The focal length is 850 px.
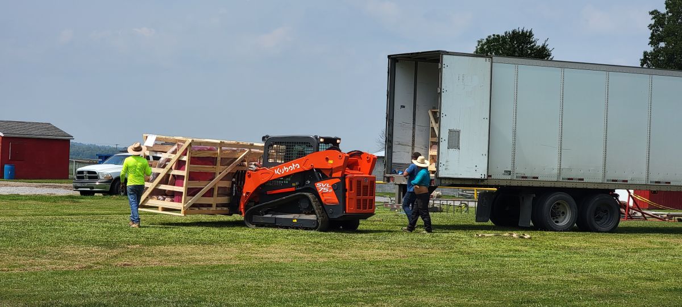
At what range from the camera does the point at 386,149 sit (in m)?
19.6

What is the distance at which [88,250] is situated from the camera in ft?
42.1

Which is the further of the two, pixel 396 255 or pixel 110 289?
pixel 396 255

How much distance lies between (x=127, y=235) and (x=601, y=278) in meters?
8.33

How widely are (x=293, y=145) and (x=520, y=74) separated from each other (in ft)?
17.6

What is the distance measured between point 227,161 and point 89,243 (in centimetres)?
524

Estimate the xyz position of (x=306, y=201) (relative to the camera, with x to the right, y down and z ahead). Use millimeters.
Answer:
(-705, 985, 17453)

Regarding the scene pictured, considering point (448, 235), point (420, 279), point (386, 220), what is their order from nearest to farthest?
1. point (420, 279)
2. point (448, 235)
3. point (386, 220)

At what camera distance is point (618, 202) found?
20266 mm

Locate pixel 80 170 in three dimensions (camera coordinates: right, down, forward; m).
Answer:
(-9.65, 0.62, 31.52)

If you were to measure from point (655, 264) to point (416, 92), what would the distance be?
8113 millimetres

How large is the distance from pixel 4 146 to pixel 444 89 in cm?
3410

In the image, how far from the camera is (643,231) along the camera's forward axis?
21.5m

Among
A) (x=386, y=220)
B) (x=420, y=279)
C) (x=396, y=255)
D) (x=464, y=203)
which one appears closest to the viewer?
(x=420, y=279)

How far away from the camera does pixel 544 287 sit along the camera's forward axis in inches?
394

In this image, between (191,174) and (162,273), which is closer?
(162,273)

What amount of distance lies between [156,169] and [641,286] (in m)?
11.1

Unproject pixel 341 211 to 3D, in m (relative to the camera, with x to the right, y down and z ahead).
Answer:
(0.01, 1.15, 16.83)

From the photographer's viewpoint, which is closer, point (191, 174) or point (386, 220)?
point (191, 174)

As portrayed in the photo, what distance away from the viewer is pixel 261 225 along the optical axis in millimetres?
18062

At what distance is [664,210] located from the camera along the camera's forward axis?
118 feet

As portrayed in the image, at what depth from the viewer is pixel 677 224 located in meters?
25.0

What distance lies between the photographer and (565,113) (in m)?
19.3
